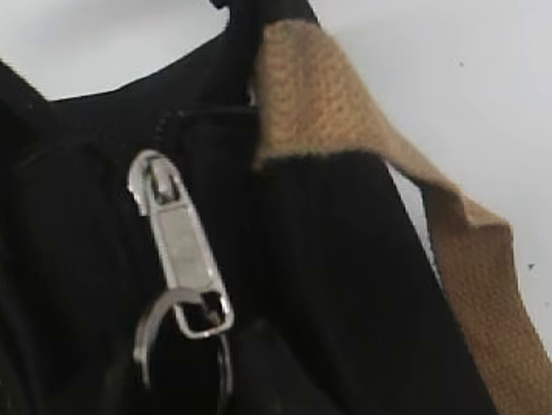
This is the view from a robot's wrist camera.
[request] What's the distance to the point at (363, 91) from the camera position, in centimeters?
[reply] Approx. 14.4cm
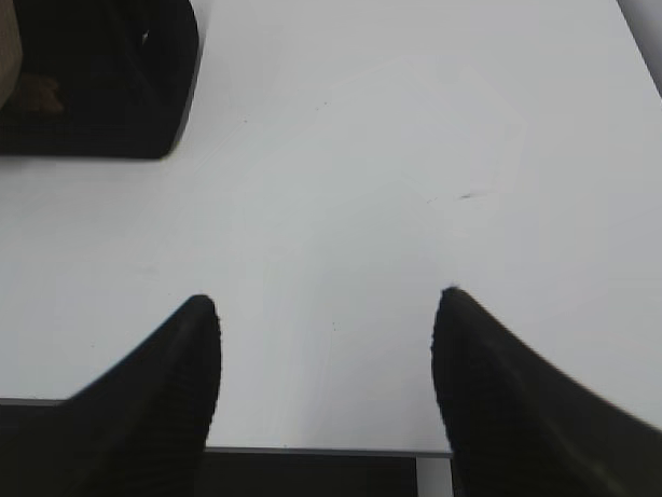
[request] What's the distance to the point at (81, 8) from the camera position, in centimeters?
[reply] Approx. 31.9cm
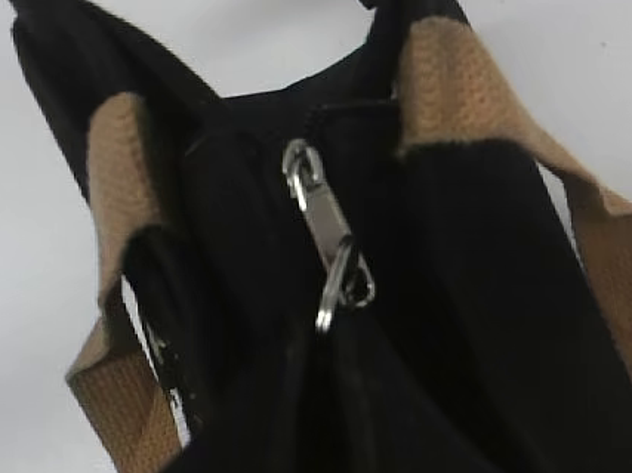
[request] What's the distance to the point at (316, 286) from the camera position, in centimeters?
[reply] Approx. 11.9cm
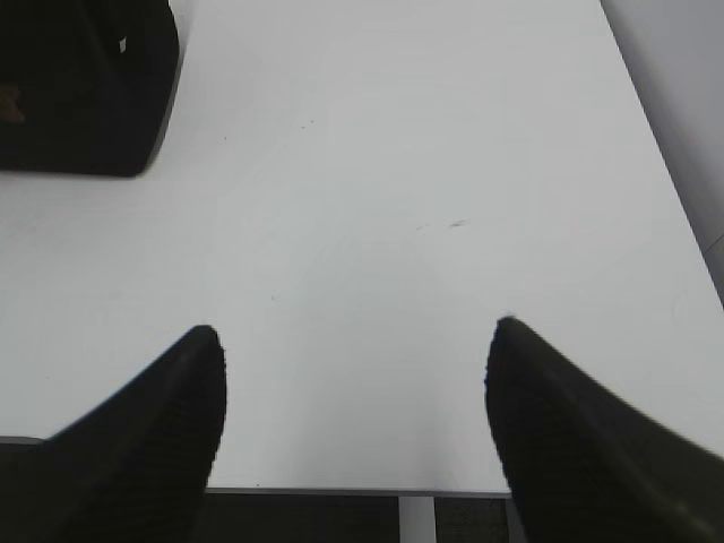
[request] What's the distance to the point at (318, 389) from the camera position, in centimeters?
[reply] Approx. 33.4cm
